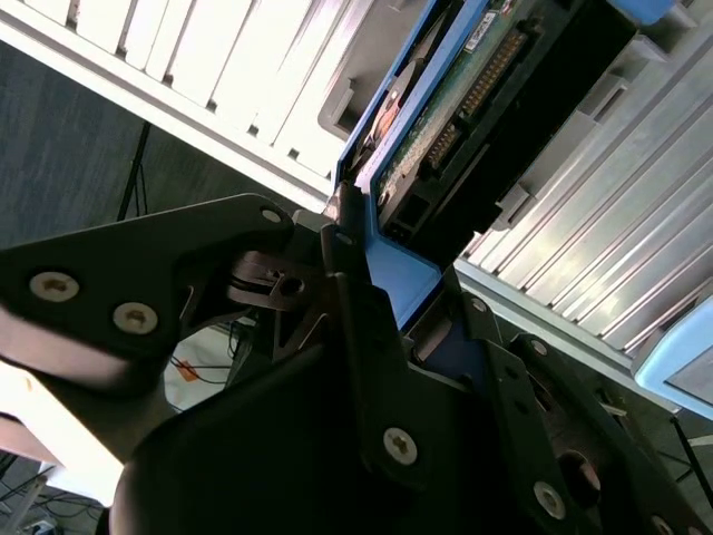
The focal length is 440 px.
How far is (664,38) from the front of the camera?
1.018ft

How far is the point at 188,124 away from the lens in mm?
385

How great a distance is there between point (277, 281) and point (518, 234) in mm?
374

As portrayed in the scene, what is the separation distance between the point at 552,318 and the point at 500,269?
9.1cm

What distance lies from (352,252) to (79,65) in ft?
1.226

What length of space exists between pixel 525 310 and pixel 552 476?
438 mm

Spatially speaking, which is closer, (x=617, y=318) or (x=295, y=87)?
(x=295, y=87)

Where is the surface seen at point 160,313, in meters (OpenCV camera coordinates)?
(-0.031, 0.008, 0.071)

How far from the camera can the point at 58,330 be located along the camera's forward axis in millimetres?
61

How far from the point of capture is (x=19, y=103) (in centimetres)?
112.1

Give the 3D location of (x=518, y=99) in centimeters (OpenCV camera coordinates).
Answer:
(4.1, -4.2, 11.1)

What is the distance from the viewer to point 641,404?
5.349ft

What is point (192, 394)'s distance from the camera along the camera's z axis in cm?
147.8

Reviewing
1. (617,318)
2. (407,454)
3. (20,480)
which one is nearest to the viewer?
(407,454)

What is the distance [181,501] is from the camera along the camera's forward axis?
0.052 metres

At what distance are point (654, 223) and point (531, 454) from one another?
44.1 centimetres

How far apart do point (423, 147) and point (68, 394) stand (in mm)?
104

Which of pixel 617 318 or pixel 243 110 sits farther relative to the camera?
pixel 617 318

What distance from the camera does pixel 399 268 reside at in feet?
0.436

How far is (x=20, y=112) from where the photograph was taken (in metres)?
1.133

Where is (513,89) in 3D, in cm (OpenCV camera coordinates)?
(4.0, -4.4, 11.1)

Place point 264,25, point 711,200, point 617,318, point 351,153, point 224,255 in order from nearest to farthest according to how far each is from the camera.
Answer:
point 224,255 < point 351,153 < point 264,25 < point 711,200 < point 617,318

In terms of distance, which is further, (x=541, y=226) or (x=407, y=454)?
(x=541, y=226)
